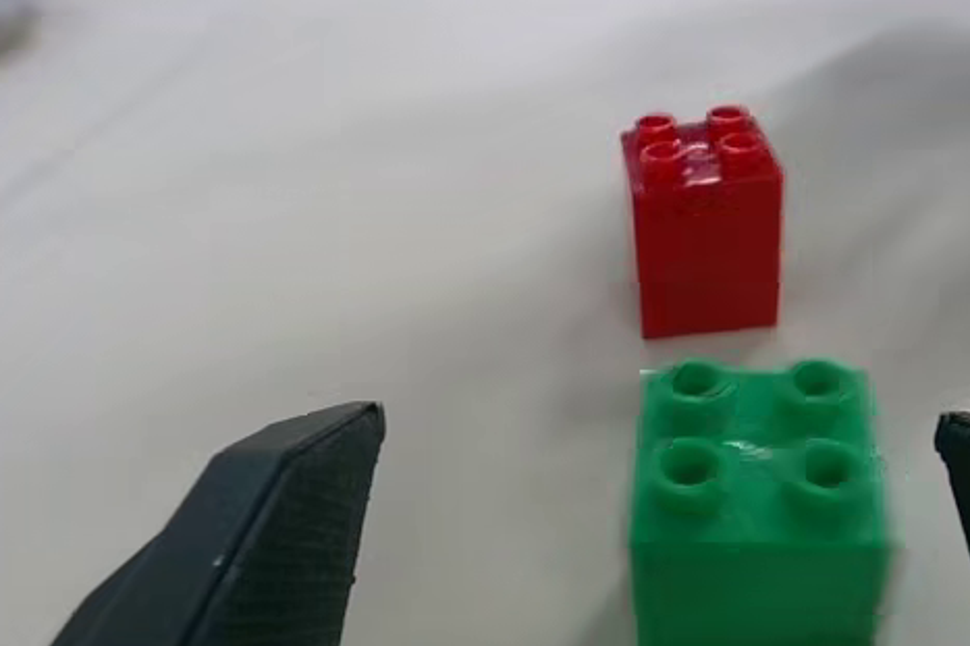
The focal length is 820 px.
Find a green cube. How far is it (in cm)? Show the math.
Position in the image: (757, 526)
Edges: (630, 535), (885, 535)
Apparent span = 885 - 630 = 255 px
Actual span: about 3.1 cm
Depth = focal length * actual span / apparent span = 820 * 3.1 / 255 = 10.0 cm
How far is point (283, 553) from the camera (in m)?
0.070
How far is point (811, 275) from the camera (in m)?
0.211
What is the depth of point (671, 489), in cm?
10.3
